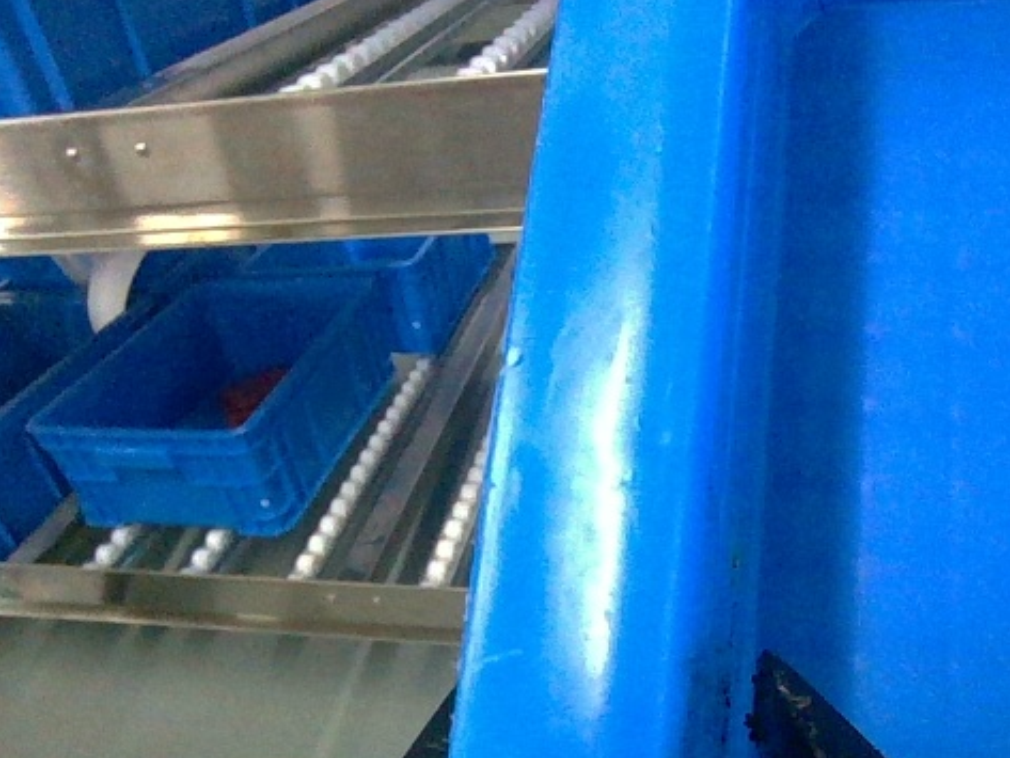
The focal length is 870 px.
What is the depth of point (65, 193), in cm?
60.3
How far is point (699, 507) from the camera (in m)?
0.070
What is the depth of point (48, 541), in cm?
109.7
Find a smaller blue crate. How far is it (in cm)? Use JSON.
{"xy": [203, 464], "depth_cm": 101.3}
